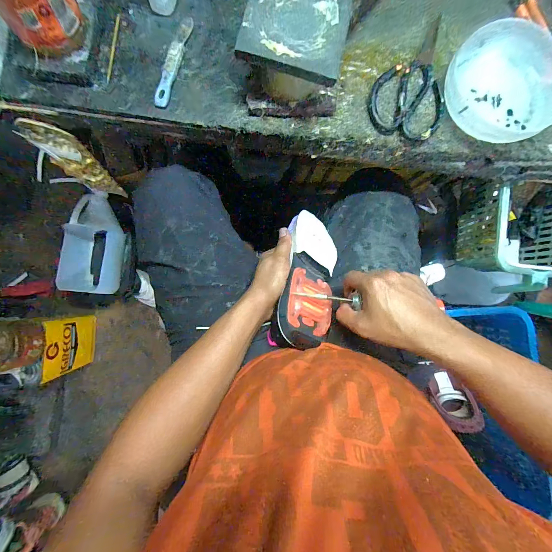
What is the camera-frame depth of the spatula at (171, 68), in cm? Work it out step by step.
Edges: (187, 17), (158, 108)
Physical size across the view ≈ 12.5 cm
Size in pixels = √((187 - 158)² + (108 - 17)²) = 96 px
Focal length ≈ 270 px
Distance from the camera = focal length × physical size / size in pixels = 270 × 12.5 / 96 = 35.2 cm
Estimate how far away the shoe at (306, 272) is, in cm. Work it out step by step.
Edges: (313, 214), (288, 347)
Physical size across the view ≈ 20.7 cm
Size in pixels = √((313 - 288)² + (347 - 214)²) = 135 px
Distance from the camera = focal length × physical size / size in pixels = 270 × 20.7 / 135 = 41.4 cm
